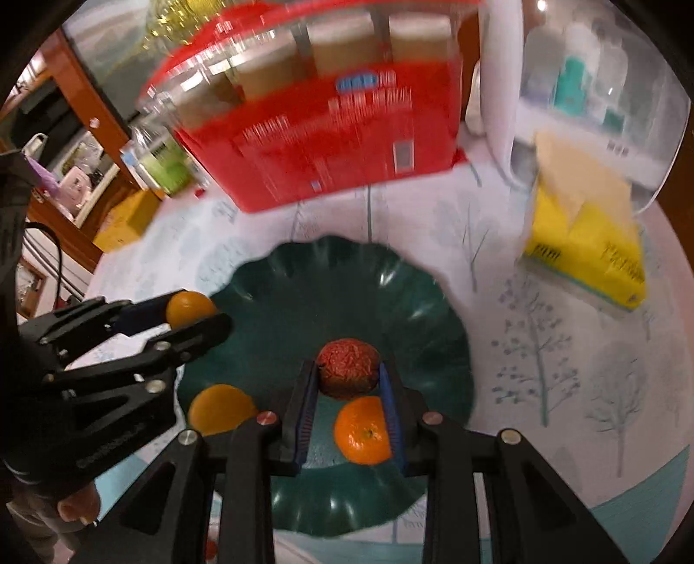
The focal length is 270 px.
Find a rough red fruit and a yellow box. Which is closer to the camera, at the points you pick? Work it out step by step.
Rough red fruit: at (348, 363), depth ≈ 11.4 cm
Yellow box: at (129, 220), depth ≈ 34.8 cm
Depths: 11.4 < 34.8
Answer: rough red fruit
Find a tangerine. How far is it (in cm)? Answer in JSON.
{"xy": [186, 306], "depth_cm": 13.3}
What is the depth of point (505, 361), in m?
0.174
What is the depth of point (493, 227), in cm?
22.8
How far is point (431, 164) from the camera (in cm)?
26.0
